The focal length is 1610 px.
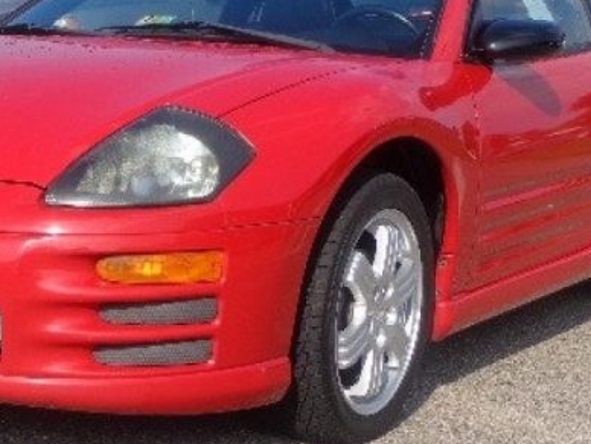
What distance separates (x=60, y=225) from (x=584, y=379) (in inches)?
84.3

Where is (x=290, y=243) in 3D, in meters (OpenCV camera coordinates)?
(-0.01, 0.05, 3.73)

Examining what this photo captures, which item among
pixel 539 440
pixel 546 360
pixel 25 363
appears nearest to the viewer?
pixel 25 363

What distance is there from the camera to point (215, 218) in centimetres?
358

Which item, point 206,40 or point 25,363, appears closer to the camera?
point 25,363

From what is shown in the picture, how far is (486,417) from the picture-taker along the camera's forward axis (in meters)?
4.48

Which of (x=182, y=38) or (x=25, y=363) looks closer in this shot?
(x=25, y=363)

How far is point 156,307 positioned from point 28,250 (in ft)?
1.05

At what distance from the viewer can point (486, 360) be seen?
17.1ft

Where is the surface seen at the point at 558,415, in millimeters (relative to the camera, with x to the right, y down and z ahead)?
(729, 538, 4544)

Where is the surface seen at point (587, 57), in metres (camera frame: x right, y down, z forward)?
(0.98, -0.56, 5.51)

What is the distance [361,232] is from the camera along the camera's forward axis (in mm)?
4035

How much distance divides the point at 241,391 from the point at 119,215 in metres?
0.51

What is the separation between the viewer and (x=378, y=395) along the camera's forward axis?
166 inches

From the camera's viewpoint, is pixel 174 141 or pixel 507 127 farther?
pixel 507 127

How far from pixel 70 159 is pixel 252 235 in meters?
0.44

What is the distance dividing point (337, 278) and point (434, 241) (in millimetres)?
637

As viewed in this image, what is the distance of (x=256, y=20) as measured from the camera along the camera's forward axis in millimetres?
4670

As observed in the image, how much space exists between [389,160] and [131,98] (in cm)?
80

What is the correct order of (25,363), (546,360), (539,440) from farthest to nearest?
(546,360)
(539,440)
(25,363)

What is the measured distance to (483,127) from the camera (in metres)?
4.56

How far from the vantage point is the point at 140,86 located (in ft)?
12.8

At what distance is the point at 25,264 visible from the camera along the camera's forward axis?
3.46 meters
